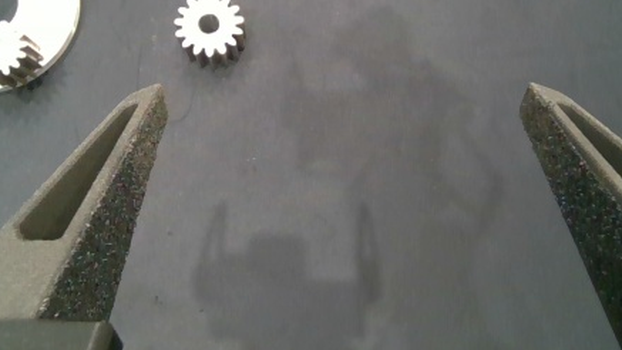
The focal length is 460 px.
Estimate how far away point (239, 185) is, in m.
0.34
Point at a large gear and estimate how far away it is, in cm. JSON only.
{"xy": [211, 24], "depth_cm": 35.6}
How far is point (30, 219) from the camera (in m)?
0.08
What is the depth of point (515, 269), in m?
0.34
